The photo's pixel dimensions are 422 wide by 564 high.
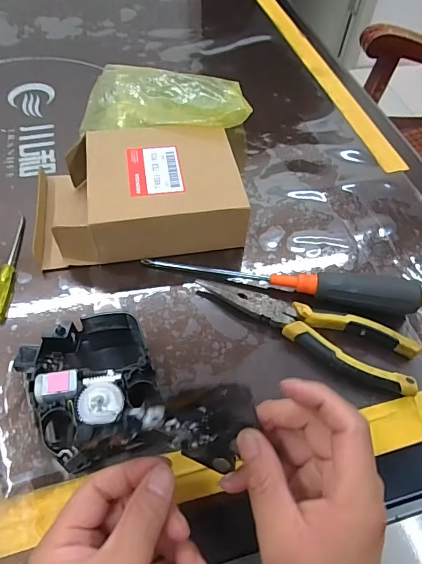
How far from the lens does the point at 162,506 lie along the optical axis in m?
0.23

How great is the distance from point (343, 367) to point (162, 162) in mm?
255

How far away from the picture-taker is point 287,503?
225 mm

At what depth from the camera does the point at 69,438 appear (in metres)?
0.28

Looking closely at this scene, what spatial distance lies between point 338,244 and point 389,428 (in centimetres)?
18.6

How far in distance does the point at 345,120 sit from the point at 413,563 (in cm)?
103.9

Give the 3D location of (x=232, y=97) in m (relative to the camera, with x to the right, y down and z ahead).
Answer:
(0.028, -0.237, 0.529)

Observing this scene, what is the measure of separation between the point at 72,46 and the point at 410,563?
1.31 meters

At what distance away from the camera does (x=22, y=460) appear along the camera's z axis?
0.964 ft

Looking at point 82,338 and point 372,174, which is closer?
point 82,338

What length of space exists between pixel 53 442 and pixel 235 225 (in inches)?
9.04

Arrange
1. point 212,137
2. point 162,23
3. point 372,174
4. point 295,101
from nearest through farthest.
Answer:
point 212,137 → point 372,174 → point 295,101 → point 162,23

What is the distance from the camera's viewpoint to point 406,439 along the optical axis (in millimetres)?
314

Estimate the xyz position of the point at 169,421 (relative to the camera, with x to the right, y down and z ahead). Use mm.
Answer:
(-25, 82, 242)

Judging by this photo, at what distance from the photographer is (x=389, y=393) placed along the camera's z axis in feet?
1.07

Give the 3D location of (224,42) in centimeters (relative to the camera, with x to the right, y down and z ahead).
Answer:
(2.2, -39.6, 68.0)

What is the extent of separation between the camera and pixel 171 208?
365 millimetres

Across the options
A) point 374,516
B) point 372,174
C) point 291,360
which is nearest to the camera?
point 374,516

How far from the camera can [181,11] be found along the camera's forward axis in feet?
2.46

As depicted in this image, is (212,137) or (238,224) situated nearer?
(238,224)

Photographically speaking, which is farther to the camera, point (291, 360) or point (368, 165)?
point (368, 165)

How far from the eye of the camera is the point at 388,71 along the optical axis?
100.3 centimetres

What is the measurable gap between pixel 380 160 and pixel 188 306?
31.6 centimetres
